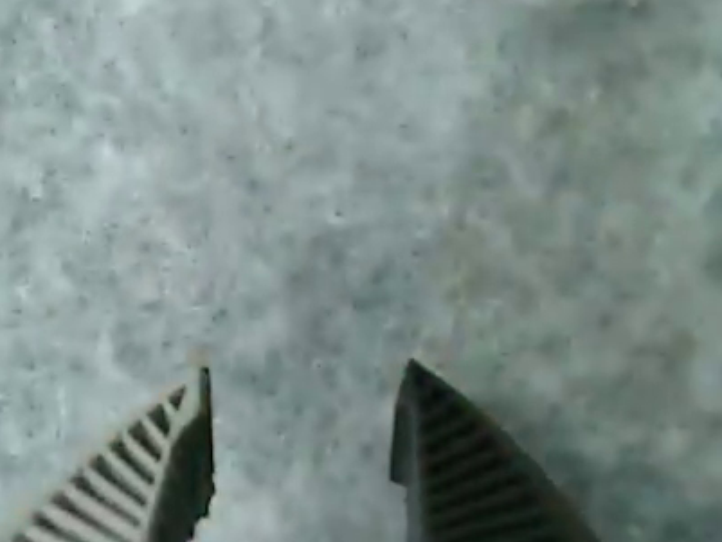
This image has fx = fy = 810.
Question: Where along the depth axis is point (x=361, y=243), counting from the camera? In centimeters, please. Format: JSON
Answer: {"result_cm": 13.5}

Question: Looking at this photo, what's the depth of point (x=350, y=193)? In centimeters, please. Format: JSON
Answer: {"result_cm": 13.4}

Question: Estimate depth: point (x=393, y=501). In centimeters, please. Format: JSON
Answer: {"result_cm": 13.4}

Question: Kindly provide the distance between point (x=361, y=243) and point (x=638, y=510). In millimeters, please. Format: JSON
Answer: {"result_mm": 61}

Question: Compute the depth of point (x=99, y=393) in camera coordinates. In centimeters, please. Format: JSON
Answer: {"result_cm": 13.8}

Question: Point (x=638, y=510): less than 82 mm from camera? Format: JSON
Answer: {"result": false}

